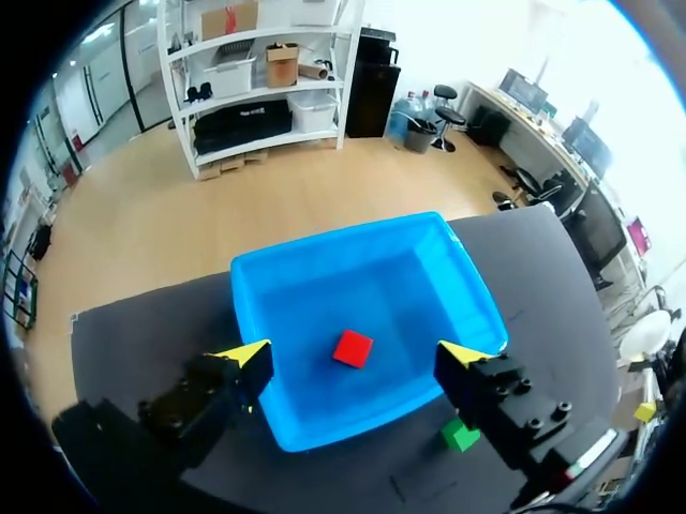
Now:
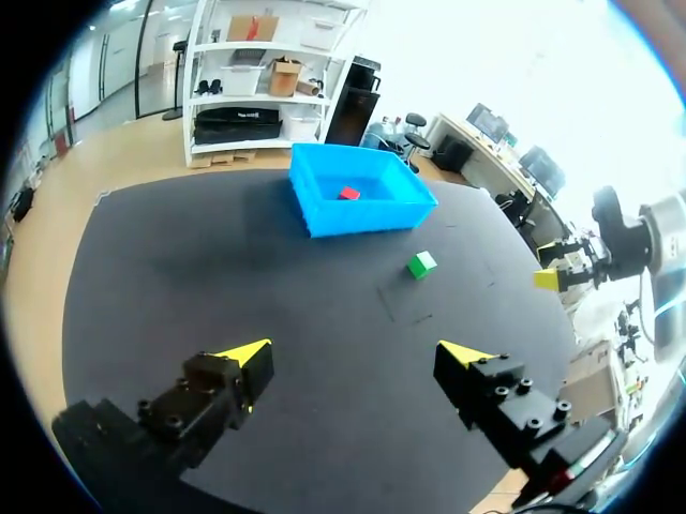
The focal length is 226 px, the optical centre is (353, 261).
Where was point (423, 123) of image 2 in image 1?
[454, 95]
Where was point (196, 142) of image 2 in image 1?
[200, 153]
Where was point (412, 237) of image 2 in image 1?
hidden
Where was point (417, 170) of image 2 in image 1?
[453, 149]
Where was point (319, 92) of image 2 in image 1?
[329, 74]
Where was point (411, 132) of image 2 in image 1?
[441, 105]
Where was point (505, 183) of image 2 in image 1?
[549, 159]
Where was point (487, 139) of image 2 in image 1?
[525, 110]
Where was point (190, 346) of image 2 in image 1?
out of view
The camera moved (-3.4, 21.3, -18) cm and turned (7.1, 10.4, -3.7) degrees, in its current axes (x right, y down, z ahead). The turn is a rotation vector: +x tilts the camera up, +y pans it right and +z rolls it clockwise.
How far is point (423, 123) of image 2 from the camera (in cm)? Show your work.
In image 1: (454, 95)
Lens distortion: too large to triangulate
Depth: about 205.4 cm
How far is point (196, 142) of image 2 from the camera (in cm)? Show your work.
In image 1: (200, 153)
Lens distortion: too large to triangulate
Depth: about 121.4 cm
